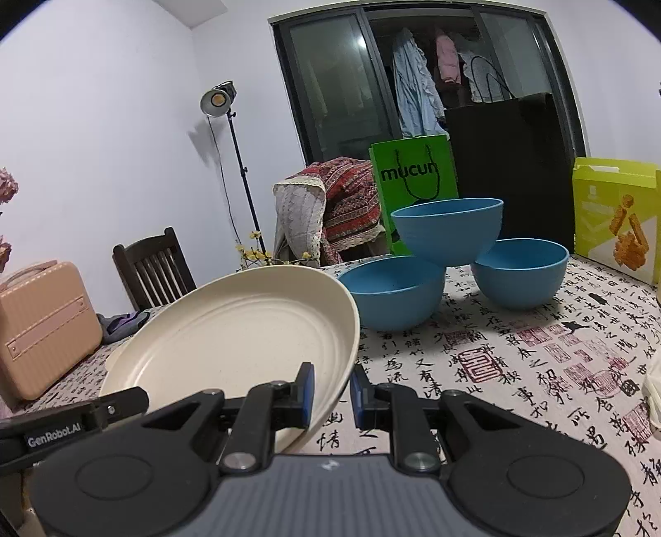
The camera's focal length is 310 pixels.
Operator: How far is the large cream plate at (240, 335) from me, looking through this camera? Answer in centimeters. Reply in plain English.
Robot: From the viewpoint of this photo, the large cream plate at (240, 335) is 20.5 centimeters away.
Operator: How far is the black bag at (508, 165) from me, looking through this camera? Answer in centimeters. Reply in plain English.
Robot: From the viewpoint of this photo, the black bag at (508, 165) is 52.0 centimeters away.
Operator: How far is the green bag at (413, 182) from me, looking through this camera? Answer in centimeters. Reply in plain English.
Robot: From the viewpoint of this photo, the green bag at (413, 182) is 61.8 centimeters away.
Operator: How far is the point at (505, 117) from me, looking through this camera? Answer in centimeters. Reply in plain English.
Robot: From the viewpoint of this photo, the point at (505, 117) is 47.9 centimeters away.
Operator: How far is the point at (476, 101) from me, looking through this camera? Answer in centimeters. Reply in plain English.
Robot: From the viewpoint of this photo, the point at (476, 101) is 236.4 centimeters away.
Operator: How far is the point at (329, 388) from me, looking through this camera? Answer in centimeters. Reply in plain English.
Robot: From the viewpoint of this photo, the point at (329, 388) is 14.7 centimeters away.
